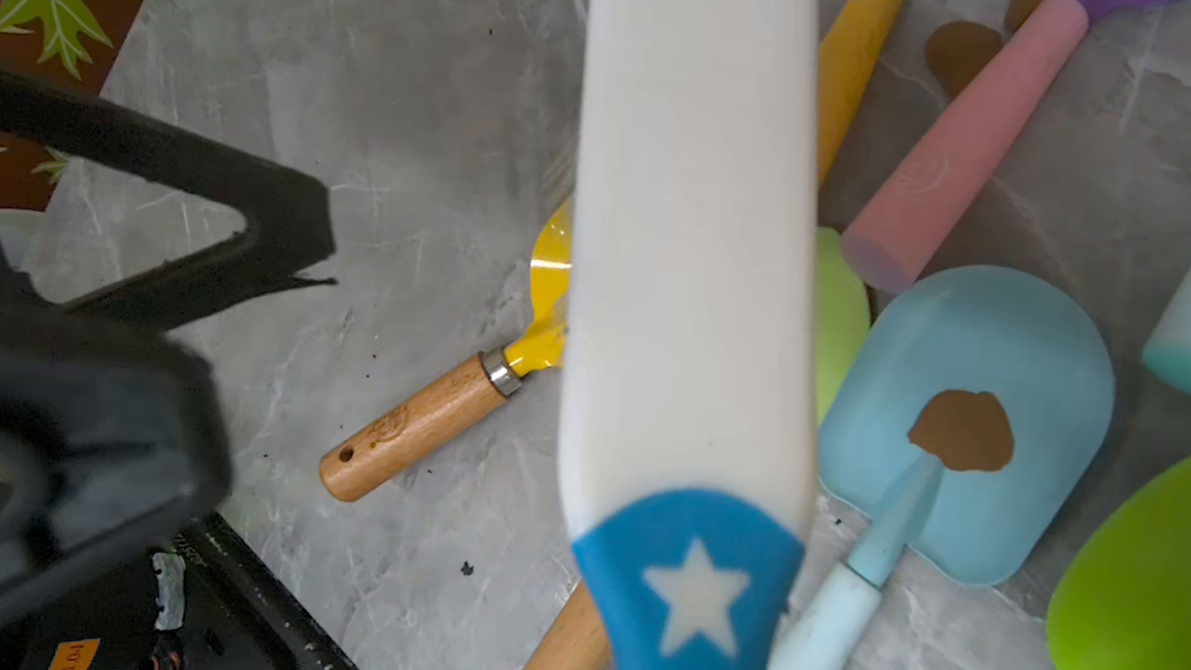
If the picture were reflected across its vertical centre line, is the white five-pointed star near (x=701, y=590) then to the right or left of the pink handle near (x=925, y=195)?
right
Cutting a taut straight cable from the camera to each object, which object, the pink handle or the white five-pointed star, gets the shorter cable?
the white five-pointed star
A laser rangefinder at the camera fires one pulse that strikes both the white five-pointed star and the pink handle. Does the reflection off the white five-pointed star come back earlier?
yes
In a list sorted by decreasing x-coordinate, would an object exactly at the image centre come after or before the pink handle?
after
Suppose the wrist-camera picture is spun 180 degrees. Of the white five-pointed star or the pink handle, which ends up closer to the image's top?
the white five-pointed star
